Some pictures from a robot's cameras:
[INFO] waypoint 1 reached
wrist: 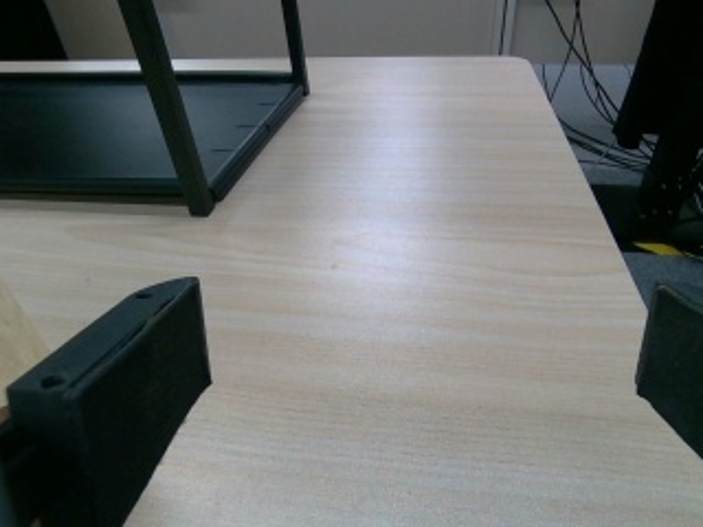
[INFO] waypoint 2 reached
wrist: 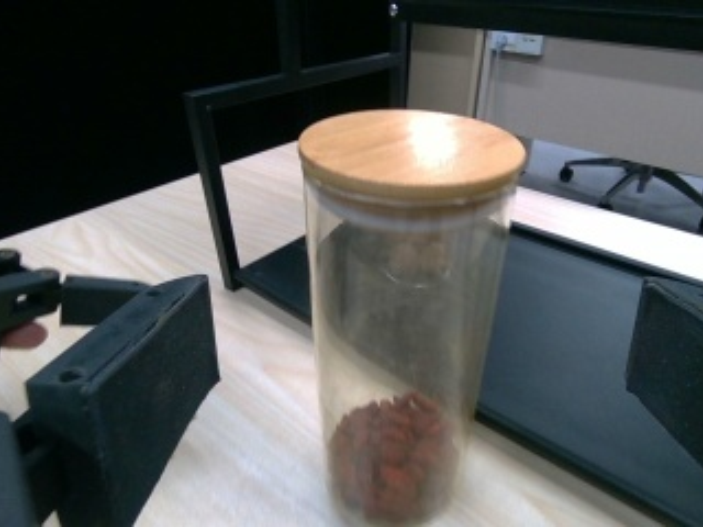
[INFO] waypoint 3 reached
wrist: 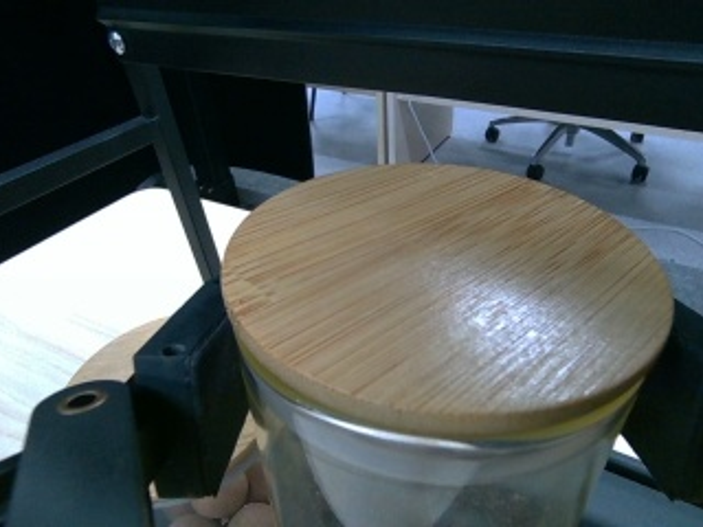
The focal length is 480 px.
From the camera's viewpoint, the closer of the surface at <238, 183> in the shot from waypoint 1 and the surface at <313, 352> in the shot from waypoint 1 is the surface at <313, 352> in the shot from waypoint 1.
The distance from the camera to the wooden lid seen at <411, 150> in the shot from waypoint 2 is 13.5 cm.
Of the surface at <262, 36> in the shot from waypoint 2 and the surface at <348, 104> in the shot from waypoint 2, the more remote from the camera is the surface at <348, 104> in the shot from waypoint 2.
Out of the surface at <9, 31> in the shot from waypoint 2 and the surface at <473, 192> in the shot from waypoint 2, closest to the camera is the surface at <473, 192> in the shot from waypoint 2.
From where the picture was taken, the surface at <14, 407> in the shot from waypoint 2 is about 26.0 cm away.
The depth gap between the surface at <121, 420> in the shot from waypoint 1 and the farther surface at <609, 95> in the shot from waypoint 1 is 140.8 cm.
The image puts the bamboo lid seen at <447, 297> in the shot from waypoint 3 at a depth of 7.1 cm.
